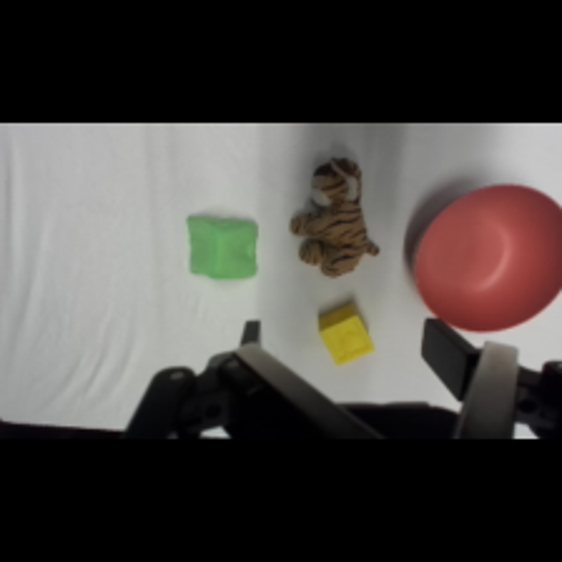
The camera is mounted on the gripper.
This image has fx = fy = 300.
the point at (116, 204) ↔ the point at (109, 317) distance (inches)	6.9
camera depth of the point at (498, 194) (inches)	13.7
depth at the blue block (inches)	Blue block not visible
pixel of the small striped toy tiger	(334, 224)
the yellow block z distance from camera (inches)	15.6
